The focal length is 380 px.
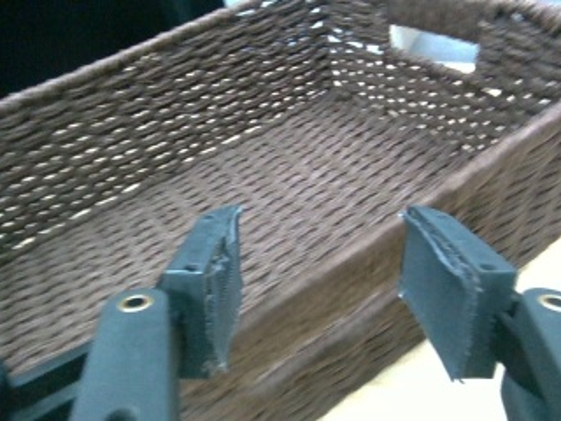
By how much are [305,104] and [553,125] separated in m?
0.263

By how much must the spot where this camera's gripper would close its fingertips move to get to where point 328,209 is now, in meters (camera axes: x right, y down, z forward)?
(0.025, -0.007, 0.175)

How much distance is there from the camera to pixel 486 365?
0.236ft

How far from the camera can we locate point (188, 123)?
34.7cm

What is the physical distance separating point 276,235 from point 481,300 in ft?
0.705

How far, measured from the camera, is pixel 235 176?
1.104 ft

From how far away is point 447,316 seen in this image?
78 mm

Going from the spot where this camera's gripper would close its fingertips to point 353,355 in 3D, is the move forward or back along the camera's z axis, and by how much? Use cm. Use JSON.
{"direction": "forward", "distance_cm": 7.0}

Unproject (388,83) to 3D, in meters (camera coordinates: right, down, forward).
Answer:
(0.097, -0.114, 0.338)

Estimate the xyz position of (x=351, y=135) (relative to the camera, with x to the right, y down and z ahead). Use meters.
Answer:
(0.064, -0.067, 0.341)

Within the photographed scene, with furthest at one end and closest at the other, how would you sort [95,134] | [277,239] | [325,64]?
[325,64], [95,134], [277,239]

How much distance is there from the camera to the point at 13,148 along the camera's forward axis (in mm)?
291

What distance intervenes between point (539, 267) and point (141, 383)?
0.815ft

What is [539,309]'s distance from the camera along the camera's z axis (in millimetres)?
63

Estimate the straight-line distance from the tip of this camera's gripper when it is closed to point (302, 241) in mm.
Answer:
160

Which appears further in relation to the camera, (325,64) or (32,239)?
(325,64)

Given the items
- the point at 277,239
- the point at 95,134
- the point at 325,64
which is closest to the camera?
the point at 277,239

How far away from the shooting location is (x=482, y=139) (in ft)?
0.928

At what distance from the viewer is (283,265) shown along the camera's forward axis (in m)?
0.260

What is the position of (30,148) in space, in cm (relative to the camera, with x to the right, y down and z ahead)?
(-19.2, -4.8, 29.7)

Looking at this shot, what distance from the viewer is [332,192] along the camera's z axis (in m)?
0.298

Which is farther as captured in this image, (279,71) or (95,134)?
(279,71)

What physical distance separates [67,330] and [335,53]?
331 millimetres

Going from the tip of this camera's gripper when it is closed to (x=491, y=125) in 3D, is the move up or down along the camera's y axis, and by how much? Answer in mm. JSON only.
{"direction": "up", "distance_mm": 69}

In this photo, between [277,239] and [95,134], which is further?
[95,134]

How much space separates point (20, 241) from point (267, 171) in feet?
0.705

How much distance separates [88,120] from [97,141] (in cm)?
1.8
